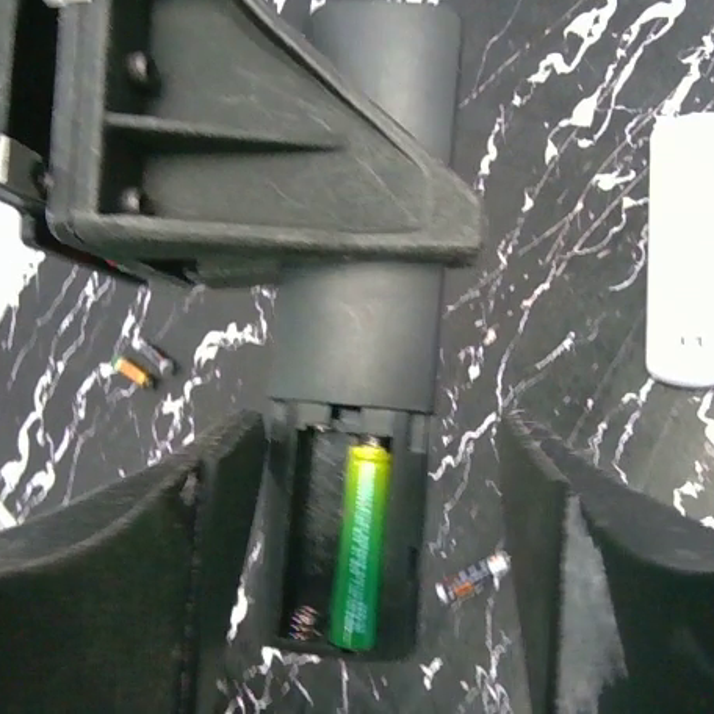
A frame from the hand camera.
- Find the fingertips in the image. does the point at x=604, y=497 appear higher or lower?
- lower
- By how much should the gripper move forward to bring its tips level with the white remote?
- 188 millimetres
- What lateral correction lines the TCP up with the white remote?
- right by 153 millimetres
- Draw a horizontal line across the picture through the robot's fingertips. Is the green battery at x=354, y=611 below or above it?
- below
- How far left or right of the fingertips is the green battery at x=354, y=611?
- left by 5 millimetres
